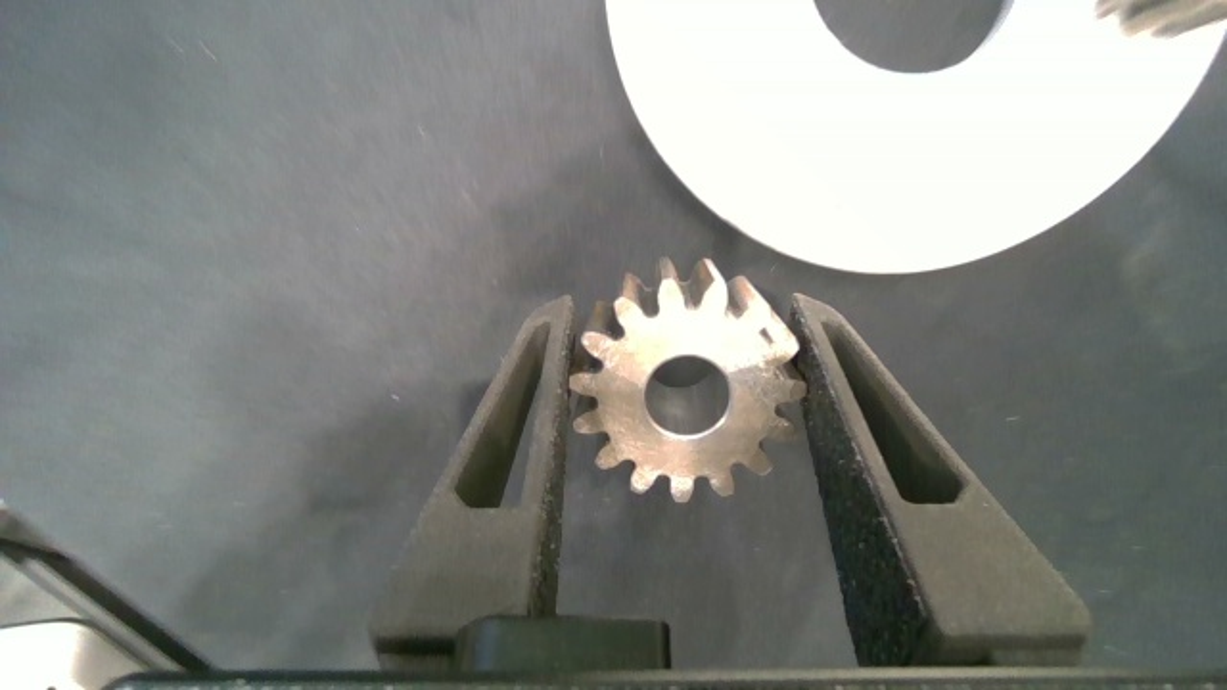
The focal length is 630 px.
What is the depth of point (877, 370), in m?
0.096
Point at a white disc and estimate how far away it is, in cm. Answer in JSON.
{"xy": [842, 163], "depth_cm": 14.5}
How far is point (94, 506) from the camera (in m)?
0.179
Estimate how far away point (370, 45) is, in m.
0.152
